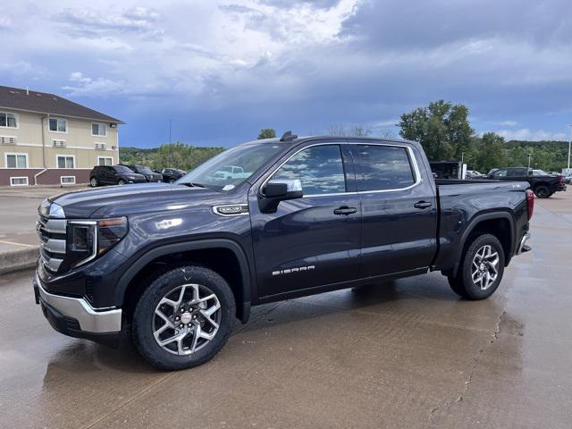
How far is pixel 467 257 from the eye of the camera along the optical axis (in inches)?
214

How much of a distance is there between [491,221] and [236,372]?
3.76 metres

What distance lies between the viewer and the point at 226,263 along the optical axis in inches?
158

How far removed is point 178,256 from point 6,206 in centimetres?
1778

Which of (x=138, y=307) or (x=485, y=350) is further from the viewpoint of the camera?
(x=485, y=350)

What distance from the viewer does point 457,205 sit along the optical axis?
17.2ft

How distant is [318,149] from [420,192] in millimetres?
1290

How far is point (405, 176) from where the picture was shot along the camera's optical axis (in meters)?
5.04

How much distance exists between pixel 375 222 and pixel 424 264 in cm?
98

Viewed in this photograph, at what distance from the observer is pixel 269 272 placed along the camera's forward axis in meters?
3.99

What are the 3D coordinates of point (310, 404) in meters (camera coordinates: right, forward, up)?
(0.17, 3.23, -1.31)

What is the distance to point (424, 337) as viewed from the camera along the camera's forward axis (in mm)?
4512

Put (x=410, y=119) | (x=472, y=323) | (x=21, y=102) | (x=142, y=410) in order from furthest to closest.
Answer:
(x=410, y=119), (x=21, y=102), (x=472, y=323), (x=142, y=410)

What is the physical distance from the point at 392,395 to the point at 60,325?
8.13 ft

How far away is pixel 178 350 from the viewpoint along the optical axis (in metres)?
3.69

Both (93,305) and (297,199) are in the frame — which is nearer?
(93,305)

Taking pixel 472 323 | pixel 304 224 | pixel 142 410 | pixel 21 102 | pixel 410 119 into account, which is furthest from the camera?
pixel 410 119

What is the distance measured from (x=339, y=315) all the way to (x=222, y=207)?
2100 mm

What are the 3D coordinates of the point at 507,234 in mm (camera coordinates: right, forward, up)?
(2777, 5895, -252)

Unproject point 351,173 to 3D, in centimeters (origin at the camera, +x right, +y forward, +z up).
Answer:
(64, 458, 40)

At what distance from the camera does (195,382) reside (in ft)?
11.6

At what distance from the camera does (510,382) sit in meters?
3.60
